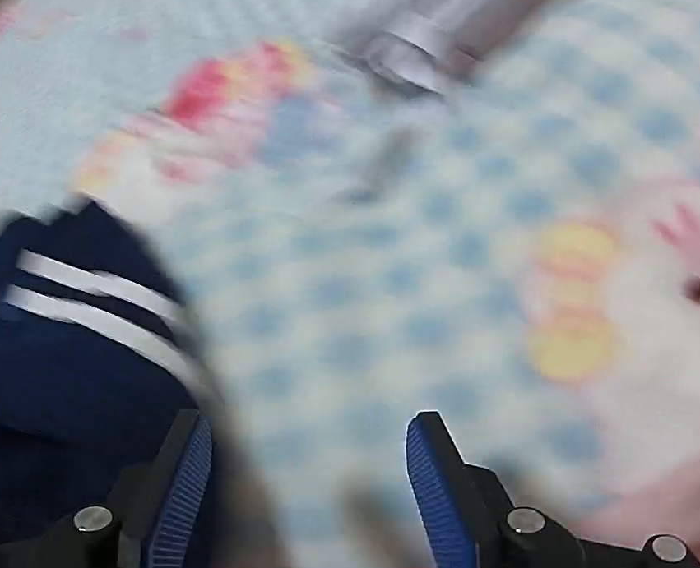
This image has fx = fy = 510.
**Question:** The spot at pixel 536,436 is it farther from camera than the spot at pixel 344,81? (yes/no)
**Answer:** no

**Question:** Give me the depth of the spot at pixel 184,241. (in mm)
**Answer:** 260 mm

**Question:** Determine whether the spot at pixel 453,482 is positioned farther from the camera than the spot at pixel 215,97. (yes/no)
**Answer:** no

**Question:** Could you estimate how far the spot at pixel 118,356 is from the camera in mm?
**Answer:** 181 mm

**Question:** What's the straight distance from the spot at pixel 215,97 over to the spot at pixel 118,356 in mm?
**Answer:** 242 mm

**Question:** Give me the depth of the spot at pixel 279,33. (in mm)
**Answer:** 387 mm

